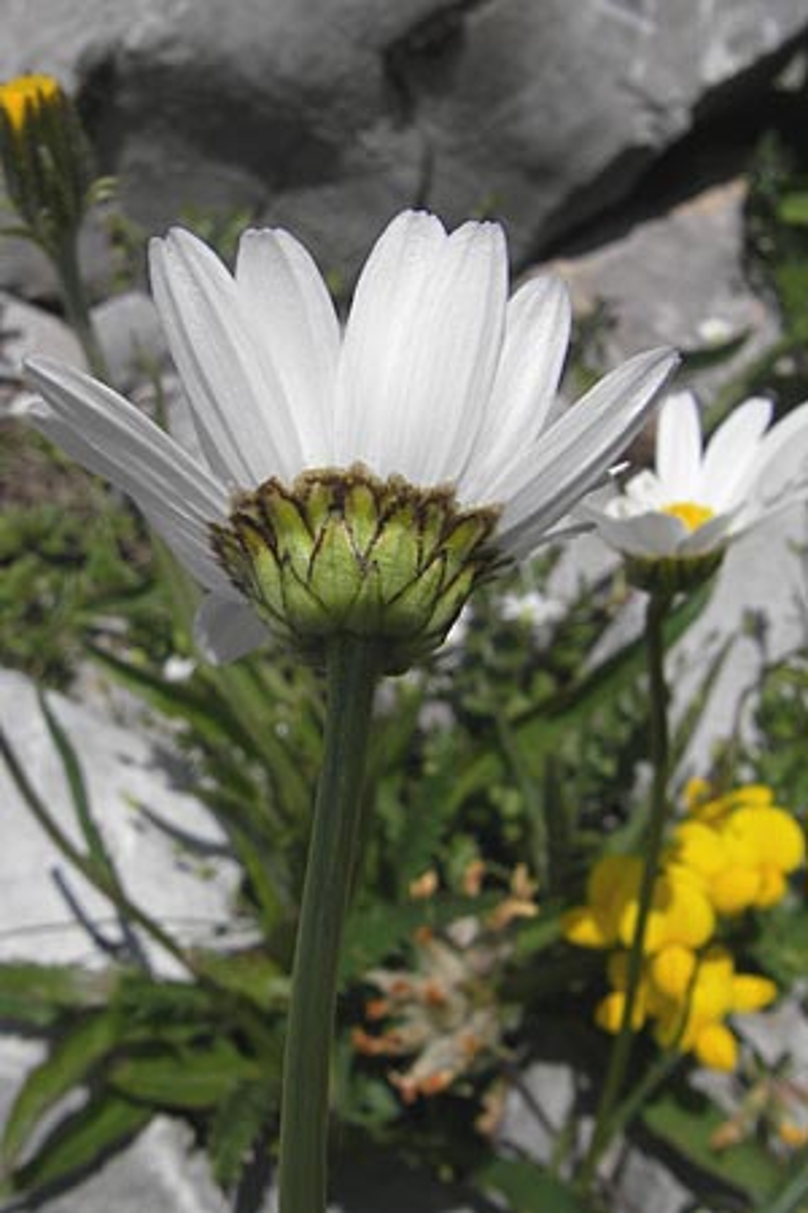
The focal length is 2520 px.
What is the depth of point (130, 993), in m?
0.309
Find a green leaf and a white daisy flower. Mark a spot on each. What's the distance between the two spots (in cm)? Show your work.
Green leaf: pixel (76, 791), depth: about 31.6 cm
White daisy flower: pixel (351, 432), depth: about 18.2 cm
Difference in the image plane: about 5.1 cm
Depth difference = 31.6 - 18.2 = 13.4 cm
Total distance = sqrt(difference in the image plane^2 + depth difference^2) = sqrt(5.1^2 + 13.4^2) = 14.3 cm
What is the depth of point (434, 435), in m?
0.180
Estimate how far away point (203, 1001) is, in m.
0.314
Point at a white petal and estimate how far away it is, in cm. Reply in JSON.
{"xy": [421, 349], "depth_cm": 18.1}
